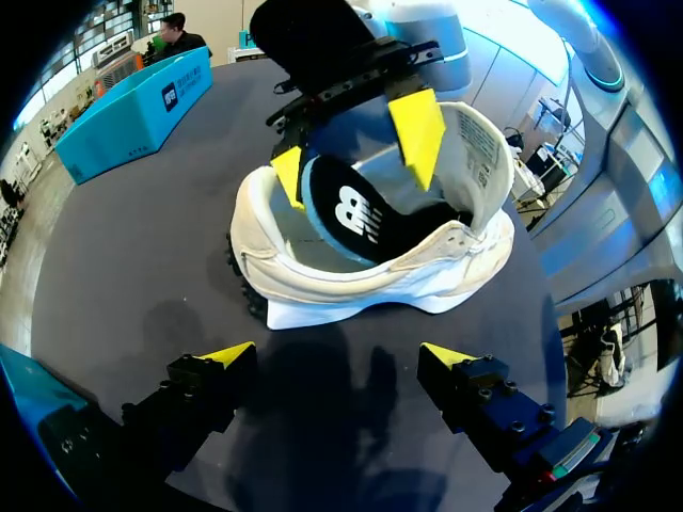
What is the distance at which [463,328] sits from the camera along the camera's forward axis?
203 millimetres

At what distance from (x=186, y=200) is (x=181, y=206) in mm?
11

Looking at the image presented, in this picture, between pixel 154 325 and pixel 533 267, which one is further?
pixel 533 267

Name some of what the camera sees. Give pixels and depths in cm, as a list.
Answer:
- dark insole (353, 212): 12.1 cm

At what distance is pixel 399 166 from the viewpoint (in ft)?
0.495

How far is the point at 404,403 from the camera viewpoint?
16.4 cm

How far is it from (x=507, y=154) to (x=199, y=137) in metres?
0.423

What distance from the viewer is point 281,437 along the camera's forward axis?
0.139m

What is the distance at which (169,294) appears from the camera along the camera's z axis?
0.177 metres

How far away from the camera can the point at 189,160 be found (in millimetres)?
263

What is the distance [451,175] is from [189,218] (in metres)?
0.268

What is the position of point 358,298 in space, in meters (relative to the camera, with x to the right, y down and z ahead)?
(0.011, 0.022, 0.135)

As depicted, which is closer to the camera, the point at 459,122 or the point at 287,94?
the point at 459,122

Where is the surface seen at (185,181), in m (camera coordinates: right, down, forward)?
(-0.212, -0.109, 0.243)

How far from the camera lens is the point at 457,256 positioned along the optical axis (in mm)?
129

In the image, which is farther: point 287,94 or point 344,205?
point 287,94

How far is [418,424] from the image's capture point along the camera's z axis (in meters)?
0.156

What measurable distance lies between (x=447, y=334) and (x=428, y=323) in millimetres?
25
